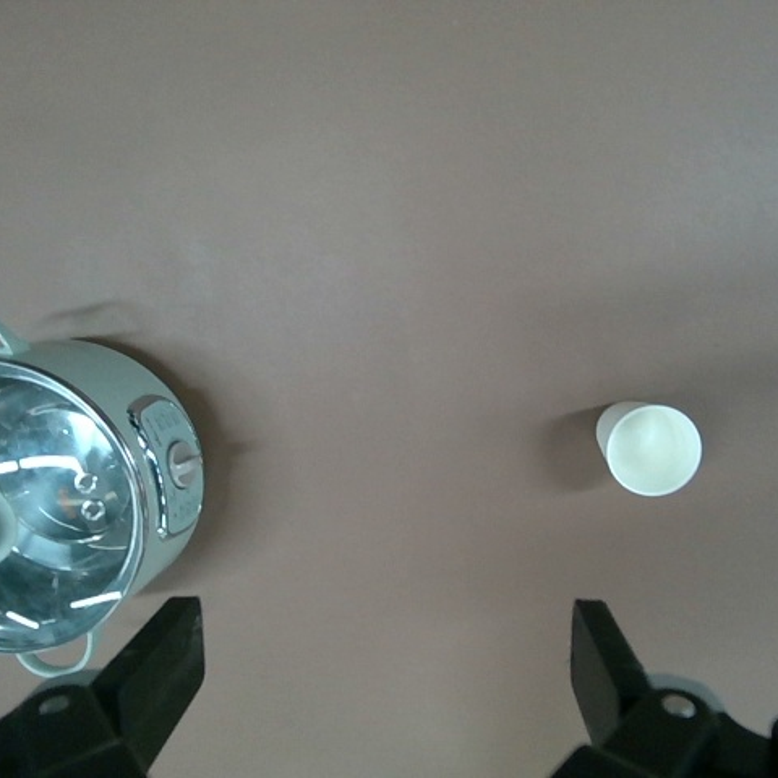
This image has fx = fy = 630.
Q: What side-to-side motion aligns the claw with the cup?
A: right 20.4 cm
Q: how far forward must the claw go to be level with the cup
A: ~38.0 cm
